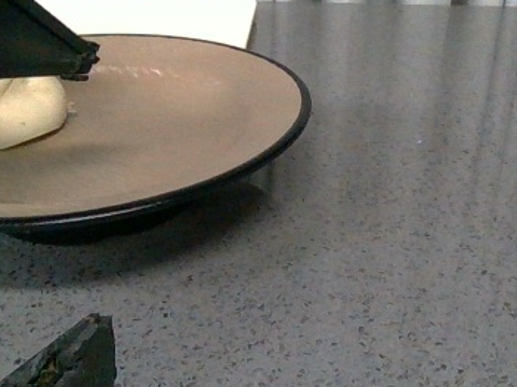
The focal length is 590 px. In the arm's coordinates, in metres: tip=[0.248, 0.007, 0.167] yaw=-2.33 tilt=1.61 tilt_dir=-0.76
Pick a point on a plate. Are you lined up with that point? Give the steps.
Plate: at (176, 118)
Going straight down, the gripper lands: below the picture
Gap right in the picture ≈ -0.075 m
Gap up in the picture ≈ 0.236 m
Picture right, in the arm's axes = (cos(yaw), sin(yaw)) = (cos(-2.33), sin(-2.33)) = (-0.688, -0.725)
Picture up, in the arm's axes = (-sin(yaw), cos(yaw)) = (0.725, -0.688)
Move = gap right × picture right + gap up × picture up = -0.075 × (-0.688, -0.725) + 0.236 × (0.725, -0.688) = (0.223, -0.108) m
Target = tip + move = (0.248, 0.007) + (0.223, -0.108) = (0.471, -0.101) m
Length of the move = √(0.223² + (-0.108)²) = 0.248 m
Lined up (within 0.02 m)? 0.248 ≥ 0.02, so no
